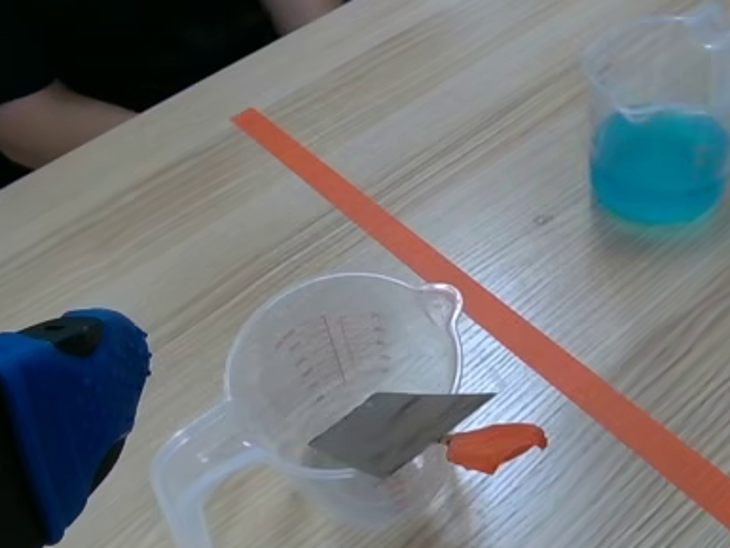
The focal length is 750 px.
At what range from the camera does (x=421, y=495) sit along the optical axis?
0.325 meters

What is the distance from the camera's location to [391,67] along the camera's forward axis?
1.876 feet

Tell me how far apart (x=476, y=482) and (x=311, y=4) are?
0.628m

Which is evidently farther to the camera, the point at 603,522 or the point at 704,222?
the point at 704,222

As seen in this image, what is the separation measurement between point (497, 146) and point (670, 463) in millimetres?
241

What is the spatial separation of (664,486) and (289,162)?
31.7 centimetres

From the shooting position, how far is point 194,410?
0.391 metres

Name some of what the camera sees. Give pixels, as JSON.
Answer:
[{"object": "metal strip", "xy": [393, 431]}, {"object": "clear beaker", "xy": [349, 393]}]

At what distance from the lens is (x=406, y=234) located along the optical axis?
45.2 cm

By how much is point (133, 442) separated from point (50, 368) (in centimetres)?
31.1

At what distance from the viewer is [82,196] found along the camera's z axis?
0.527 meters

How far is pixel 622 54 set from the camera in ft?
1.384

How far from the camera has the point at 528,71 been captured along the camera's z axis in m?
0.543

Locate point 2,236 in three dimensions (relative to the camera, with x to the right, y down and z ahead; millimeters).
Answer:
(-246, -25, 512)

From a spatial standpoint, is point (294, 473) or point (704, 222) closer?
point (294, 473)

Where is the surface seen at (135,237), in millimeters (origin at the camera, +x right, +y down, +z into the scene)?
(-149, -23, 489)

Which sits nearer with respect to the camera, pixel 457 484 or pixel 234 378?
pixel 234 378

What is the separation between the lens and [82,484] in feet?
0.326
